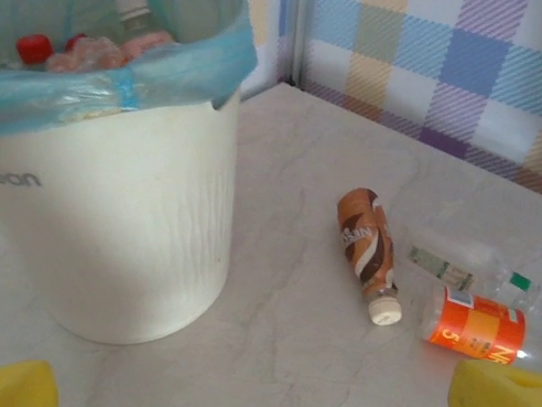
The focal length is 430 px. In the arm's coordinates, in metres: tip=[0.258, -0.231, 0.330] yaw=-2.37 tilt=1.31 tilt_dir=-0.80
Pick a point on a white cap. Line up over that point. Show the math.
White cap: at (383, 309)
Where the gripper would land: below the image
Error right in the image ~ 0.140 m
Error up in the image ~ 0.230 m
Image right, in the arm's axes = (cos(yaw), sin(yaw)) = (cos(-2.37), sin(-2.37)) = (-0.717, -0.697)
Image up, in the arm's axes = (-sin(yaw), cos(yaw)) = (0.697, -0.717)
Move = error right * image right + error up * image up = 0.140 * (-0.717, -0.697) + 0.230 * (0.697, -0.717) = (0.060, -0.262) m
Target = tip + move = (0.258, -0.231) + (0.060, -0.262) = (0.318, -0.493) m
Length of the move = sqrt(0.060**2 + (-0.262)**2) = 0.269 m
Lined up to begin with (within 0.02 m)? 0.269 >= 0.02, so no
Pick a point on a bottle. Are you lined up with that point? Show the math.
Bottle: at (467, 265)
Where the gripper would land: below the image
Error right in the image ~ 0.240 m
Error up in the image ~ 0.276 m
Image right, in the arm's axes = (cos(yaw), sin(yaw)) = (cos(-2.37), sin(-2.37)) = (-0.717, -0.697)
Image up, in the arm's axes = (-sin(yaw), cos(yaw)) = (0.697, -0.717)
Move = error right * image right + error up * image up = 0.240 * (-0.717, -0.697) + 0.276 * (0.697, -0.717) = (0.020, -0.365) m
Target = tip + move = (0.258, -0.231) + (0.020, -0.365) = (0.278, -0.596) m
Length of the move = sqrt(0.020**2 + (-0.365)**2) = 0.366 m
Lined up (within 0.02 m)? 0.366 >= 0.02, so no
